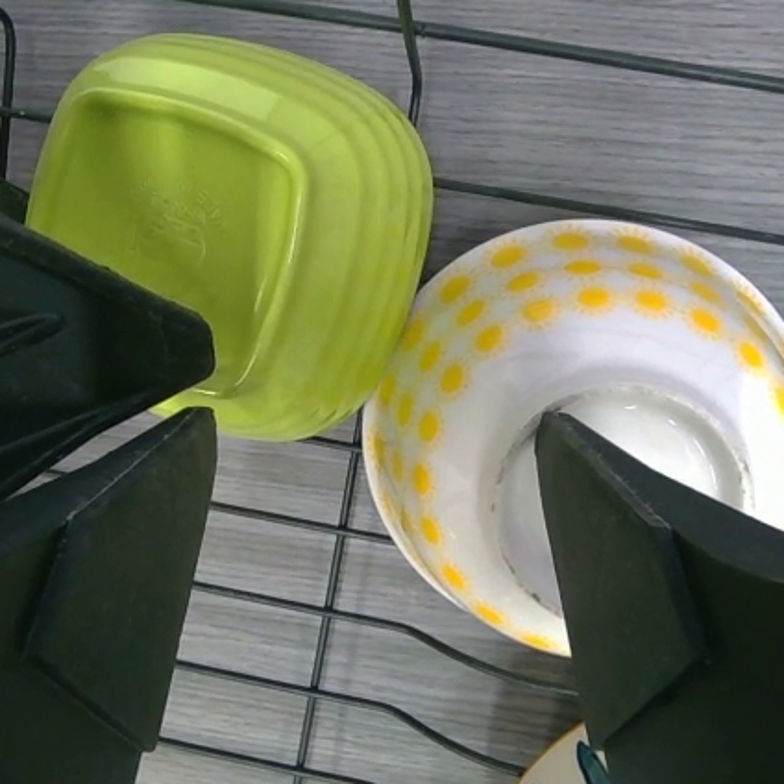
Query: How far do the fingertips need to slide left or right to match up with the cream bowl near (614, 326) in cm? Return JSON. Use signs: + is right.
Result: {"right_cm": 4.9}
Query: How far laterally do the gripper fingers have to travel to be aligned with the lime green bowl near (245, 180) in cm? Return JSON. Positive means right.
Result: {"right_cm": -2.6}
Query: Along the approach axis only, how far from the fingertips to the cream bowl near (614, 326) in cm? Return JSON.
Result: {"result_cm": 1.6}
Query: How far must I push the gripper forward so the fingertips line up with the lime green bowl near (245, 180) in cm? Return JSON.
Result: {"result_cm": 3.9}
